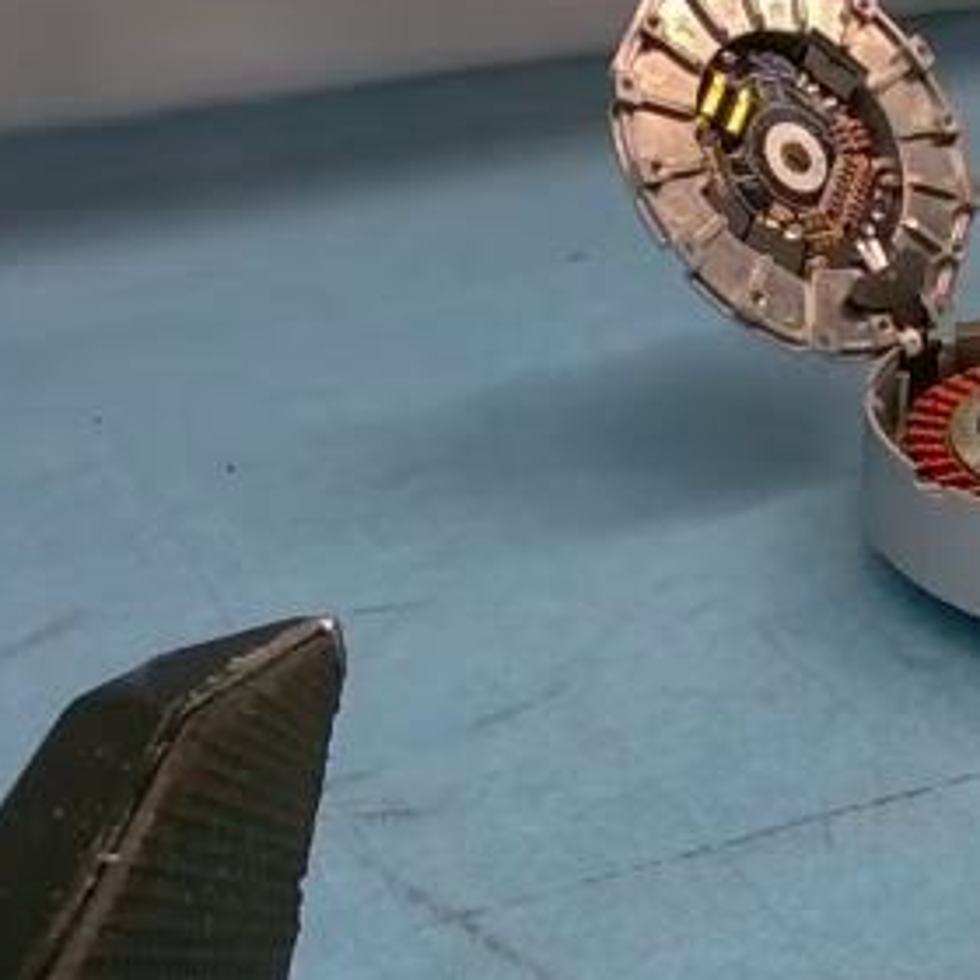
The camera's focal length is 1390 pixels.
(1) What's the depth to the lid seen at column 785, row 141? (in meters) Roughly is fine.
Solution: 0.30 meters
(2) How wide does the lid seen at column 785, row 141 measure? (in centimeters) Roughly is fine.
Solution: 9 centimeters
